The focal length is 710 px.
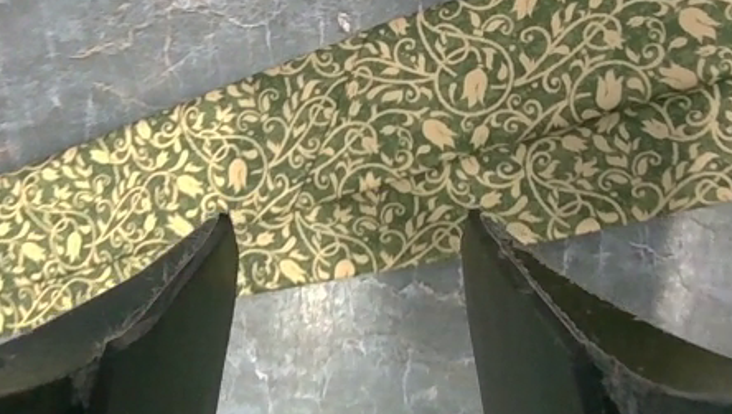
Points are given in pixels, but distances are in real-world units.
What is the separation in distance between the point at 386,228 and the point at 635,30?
0.072 metres

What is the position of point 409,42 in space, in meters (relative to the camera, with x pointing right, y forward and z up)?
(0.010, 0.160, 0.037)

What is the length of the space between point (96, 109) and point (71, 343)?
0.439ft

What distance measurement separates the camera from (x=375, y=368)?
18.8cm

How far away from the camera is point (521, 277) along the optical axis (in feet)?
0.355

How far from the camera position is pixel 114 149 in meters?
0.191

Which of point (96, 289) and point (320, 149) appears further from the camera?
point (96, 289)

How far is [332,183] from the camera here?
0.560 ft

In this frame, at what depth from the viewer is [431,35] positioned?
15.8 cm

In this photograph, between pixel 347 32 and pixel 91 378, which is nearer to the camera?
pixel 91 378

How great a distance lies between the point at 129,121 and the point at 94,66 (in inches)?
0.75

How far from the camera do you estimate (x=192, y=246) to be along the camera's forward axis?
12.4cm

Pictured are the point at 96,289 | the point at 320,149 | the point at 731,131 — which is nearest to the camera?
the point at 731,131

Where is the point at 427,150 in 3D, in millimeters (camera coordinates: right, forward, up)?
(14, 162, 13)

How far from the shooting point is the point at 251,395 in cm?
20.1

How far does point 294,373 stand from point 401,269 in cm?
4.3

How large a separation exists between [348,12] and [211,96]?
0.132 feet

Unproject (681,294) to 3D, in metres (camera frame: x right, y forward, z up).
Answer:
(0.071, 0.162, -0.019)

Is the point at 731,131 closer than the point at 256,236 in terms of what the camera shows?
Yes

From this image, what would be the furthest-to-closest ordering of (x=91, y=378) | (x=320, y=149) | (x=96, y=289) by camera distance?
(x=96, y=289)
(x=320, y=149)
(x=91, y=378)

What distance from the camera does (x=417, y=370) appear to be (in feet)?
0.606

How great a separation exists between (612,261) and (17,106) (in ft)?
0.567

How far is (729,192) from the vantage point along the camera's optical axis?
5.91 inches
